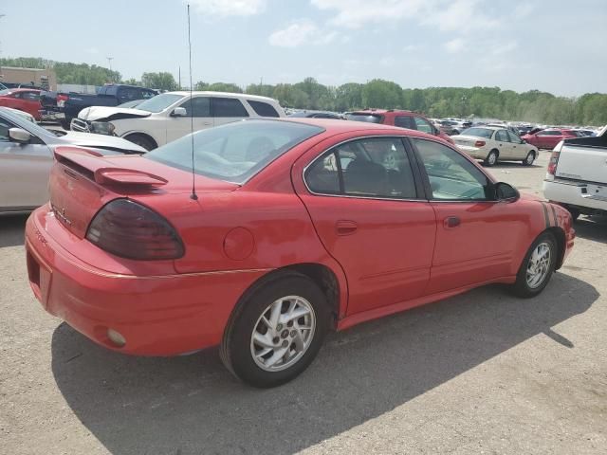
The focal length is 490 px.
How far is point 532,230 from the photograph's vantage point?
425 cm

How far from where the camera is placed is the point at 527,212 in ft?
13.7

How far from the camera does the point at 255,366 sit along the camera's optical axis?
267 cm

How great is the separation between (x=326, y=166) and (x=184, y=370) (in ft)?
4.93

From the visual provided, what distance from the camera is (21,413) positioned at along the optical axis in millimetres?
2432

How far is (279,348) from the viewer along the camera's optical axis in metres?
2.77

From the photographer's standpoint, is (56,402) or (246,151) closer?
(56,402)

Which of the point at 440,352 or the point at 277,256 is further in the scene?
the point at 440,352

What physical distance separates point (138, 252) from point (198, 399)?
942mm

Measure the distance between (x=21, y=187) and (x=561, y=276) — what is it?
6024 mm

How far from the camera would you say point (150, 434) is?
7.72ft

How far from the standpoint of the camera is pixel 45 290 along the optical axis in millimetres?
2572

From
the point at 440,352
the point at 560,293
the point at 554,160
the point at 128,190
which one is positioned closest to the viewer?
the point at 128,190

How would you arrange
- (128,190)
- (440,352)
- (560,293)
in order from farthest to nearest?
(560,293) → (440,352) → (128,190)

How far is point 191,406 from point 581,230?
7180mm

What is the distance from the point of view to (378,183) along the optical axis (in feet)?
10.6

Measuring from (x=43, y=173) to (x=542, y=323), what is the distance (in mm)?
5329

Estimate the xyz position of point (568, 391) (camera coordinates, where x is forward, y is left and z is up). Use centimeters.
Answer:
(306, -166, -103)

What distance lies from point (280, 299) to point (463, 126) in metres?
52.2

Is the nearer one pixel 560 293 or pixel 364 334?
pixel 364 334

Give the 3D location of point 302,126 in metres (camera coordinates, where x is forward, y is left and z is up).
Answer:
(3.28, 0.01, 0.68)

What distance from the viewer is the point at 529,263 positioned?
4.38m

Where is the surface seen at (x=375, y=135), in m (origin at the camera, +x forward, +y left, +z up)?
(3.32, -0.49, 0.63)
